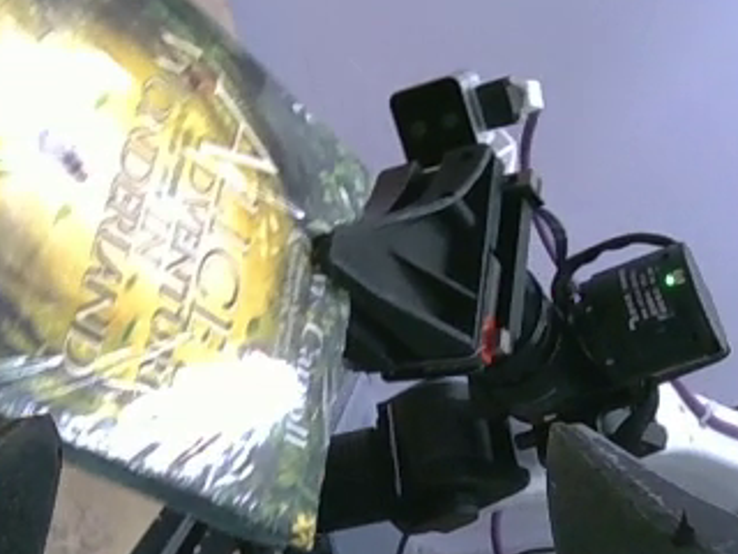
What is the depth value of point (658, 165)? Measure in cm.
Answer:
80.7 cm.
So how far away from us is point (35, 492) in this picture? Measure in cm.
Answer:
13.6 cm.
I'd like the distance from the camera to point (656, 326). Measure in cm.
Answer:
41.5 cm.
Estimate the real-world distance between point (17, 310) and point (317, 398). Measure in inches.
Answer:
4.5 in.
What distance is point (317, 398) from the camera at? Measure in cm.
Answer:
29.9 cm.
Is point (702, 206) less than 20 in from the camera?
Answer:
No.
